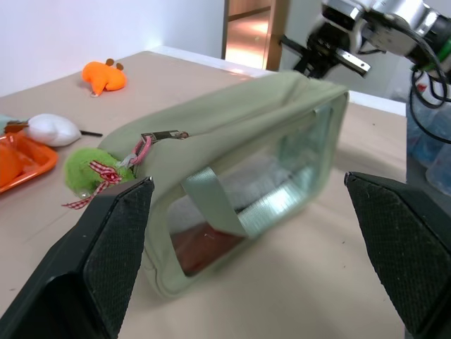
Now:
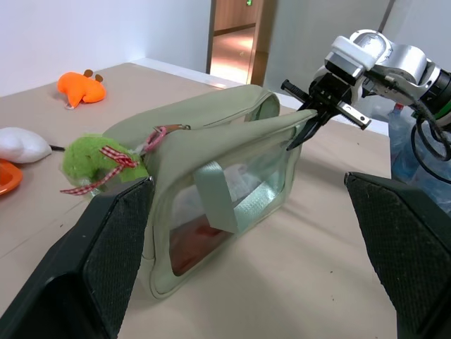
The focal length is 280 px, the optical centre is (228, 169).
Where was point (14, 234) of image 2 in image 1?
[54, 208]
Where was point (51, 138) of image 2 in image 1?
[80, 124]
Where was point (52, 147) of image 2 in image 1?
[82, 132]
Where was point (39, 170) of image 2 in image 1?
[71, 153]
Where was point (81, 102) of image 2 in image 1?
[104, 89]
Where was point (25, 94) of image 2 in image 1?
[53, 84]
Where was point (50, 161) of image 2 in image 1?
[80, 144]
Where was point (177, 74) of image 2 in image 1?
[194, 61]
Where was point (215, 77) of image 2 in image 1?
[230, 62]
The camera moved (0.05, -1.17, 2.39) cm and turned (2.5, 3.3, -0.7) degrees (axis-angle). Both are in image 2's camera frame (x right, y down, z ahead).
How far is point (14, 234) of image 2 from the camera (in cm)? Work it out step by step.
In image 1: (54, 208)
Lens distortion: too large to triangulate
Depth ~ 30.3 cm
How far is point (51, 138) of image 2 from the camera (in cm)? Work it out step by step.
In image 1: (80, 124)
Lens distortion: too large to triangulate
Depth ~ 46.0 cm
